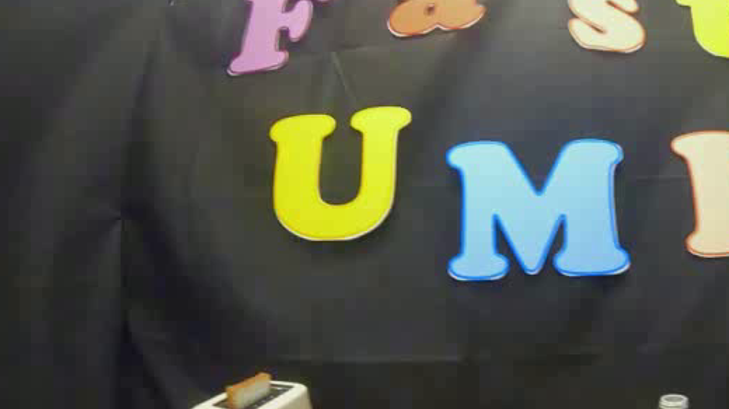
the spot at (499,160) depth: 33 in
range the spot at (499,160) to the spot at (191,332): 31 in
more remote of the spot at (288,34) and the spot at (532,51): The spot at (288,34)
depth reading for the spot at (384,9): 40 in
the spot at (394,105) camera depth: 37 in
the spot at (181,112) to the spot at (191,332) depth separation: 6 in
